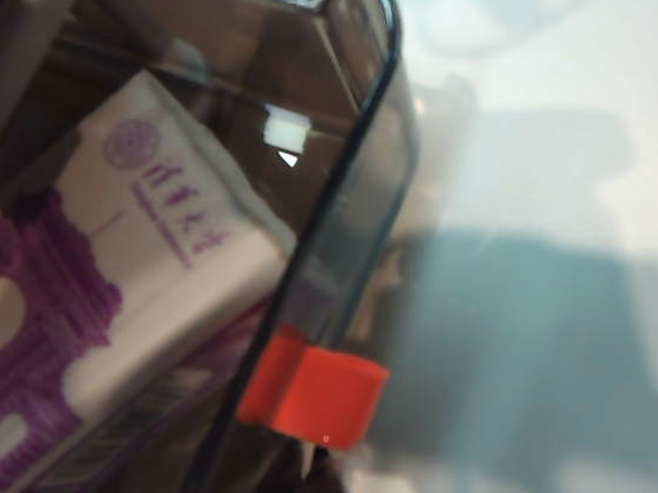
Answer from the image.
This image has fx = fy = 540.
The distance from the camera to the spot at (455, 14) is 23.2 centimeters.
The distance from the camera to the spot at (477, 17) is 22.9 centimeters.
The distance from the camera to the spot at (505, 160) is 20.9 centimeters.
